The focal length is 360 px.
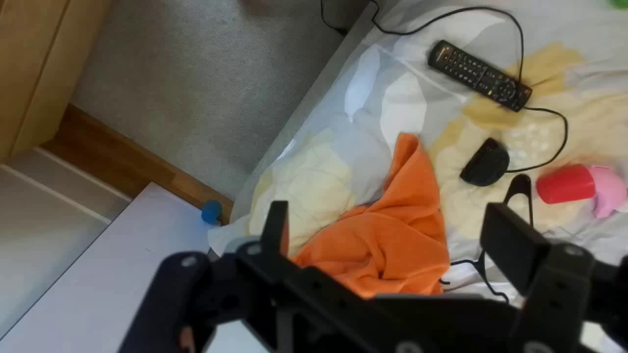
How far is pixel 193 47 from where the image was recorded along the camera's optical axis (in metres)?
1.294

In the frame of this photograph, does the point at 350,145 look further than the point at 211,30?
No

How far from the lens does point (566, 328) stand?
7.5cm

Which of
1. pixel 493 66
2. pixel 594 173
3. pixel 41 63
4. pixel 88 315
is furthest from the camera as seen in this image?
pixel 41 63

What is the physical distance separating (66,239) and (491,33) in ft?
4.324

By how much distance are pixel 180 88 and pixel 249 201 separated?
23.15 inches

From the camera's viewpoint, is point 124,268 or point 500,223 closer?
point 500,223

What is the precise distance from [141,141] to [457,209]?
122.3cm

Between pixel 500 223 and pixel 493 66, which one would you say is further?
pixel 493 66

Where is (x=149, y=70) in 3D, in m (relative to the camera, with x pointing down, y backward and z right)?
(-0.398, -1.327, -0.615)

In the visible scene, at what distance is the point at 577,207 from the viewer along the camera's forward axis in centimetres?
82.2

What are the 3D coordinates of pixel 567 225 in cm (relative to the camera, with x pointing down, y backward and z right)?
(11.1, -84.9, 59.0)

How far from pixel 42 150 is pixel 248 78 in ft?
2.726

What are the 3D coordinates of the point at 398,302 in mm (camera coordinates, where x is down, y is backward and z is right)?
(33, -95, 21)

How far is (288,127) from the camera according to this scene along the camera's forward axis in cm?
110.4

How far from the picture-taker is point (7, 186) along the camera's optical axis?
1.182 metres

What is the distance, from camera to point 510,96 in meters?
0.684

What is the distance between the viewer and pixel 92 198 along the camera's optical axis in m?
1.340

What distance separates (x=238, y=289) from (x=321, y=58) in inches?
51.05

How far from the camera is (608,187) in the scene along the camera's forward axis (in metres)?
0.769

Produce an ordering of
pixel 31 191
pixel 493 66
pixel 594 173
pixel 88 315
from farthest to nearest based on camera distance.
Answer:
pixel 31 191, pixel 88 315, pixel 594 173, pixel 493 66

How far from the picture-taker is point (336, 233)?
0.770m

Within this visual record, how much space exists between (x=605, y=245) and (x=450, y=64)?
0.627 meters
